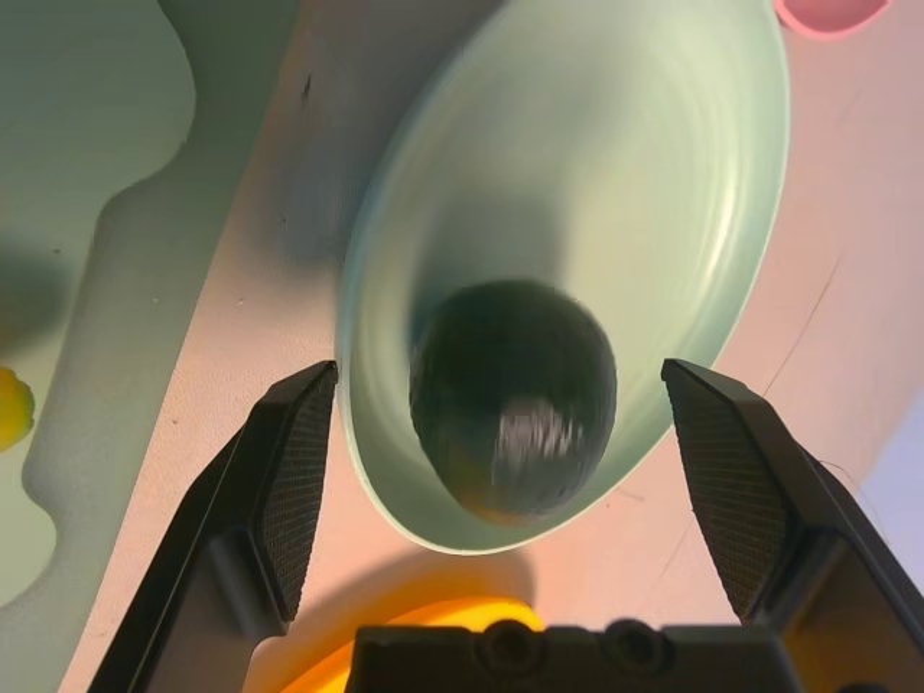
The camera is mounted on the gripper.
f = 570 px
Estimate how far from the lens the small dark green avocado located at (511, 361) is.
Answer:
About 14 centimeters.
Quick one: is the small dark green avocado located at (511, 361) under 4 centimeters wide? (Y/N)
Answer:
N.
